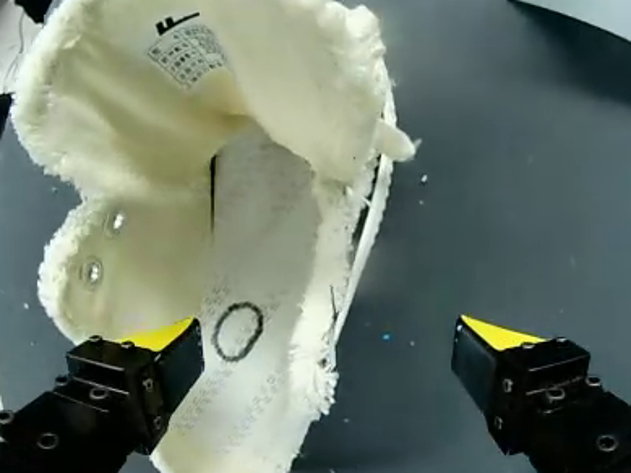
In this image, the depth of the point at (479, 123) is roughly 178 mm.
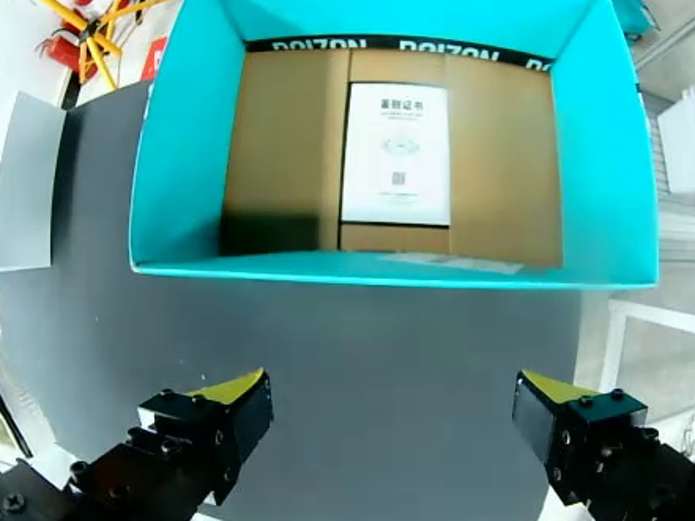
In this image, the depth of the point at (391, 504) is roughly 349 mm.
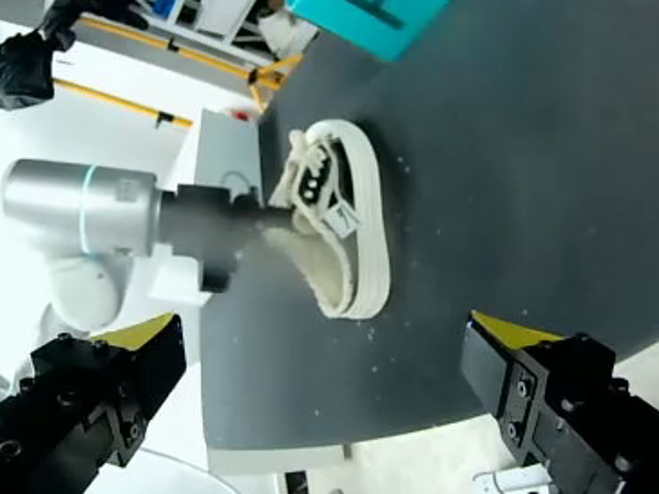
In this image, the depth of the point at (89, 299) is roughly 379 mm.
